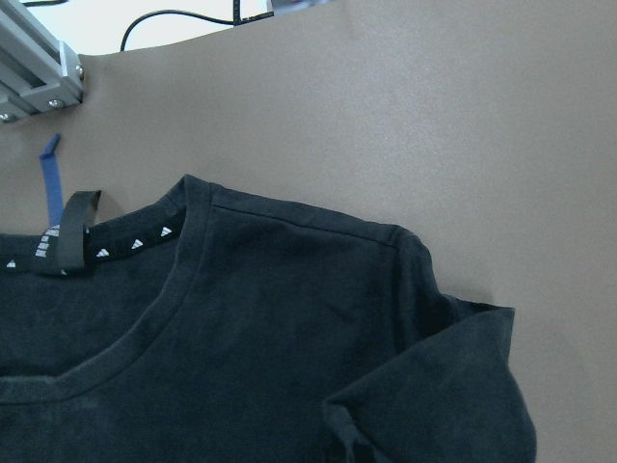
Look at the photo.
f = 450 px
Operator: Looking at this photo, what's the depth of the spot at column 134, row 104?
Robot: 29.1 cm
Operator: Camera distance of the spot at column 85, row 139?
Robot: 28.7 cm
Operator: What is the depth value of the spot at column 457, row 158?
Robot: 26.7 cm
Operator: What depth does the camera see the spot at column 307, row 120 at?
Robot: 28.0 cm
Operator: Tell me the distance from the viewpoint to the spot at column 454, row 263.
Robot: 25.4 cm
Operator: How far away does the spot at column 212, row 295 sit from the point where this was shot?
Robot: 25.8 cm
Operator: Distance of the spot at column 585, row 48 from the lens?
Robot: 27.7 cm
